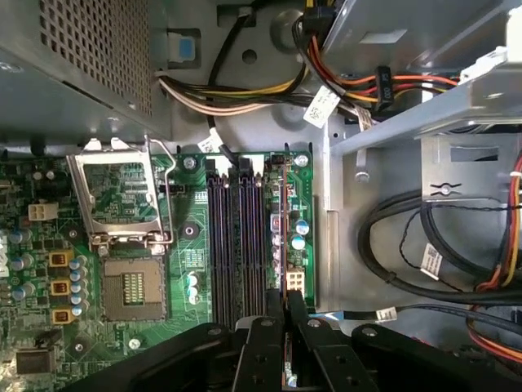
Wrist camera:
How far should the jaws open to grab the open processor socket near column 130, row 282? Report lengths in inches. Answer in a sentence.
Side to side, the width of the open processor socket near column 130, row 282 is about 1.6in.
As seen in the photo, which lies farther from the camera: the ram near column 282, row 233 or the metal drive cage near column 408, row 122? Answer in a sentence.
From the camera's viewpoint, the farther of the ram near column 282, row 233 and the metal drive cage near column 408, row 122 is the ram.
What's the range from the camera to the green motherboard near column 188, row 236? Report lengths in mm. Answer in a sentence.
The depth of the green motherboard near column 188, row 236 is 208mm.
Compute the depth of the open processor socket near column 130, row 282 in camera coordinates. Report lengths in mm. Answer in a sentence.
The camera is separated from the open processor socket near column 130, row 282 by 207mm.
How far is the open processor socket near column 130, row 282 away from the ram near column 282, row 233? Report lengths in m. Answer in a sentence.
In the real scene, the open processor socket near column 130, row 282 and the ram near column 282, row 233 are separated by 0.103m, point to point.
